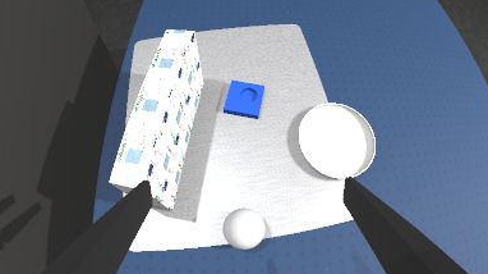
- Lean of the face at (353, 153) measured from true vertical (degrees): 90
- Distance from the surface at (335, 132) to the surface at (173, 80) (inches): 10.9
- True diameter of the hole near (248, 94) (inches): 1.2
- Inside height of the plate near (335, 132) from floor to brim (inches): 0.4
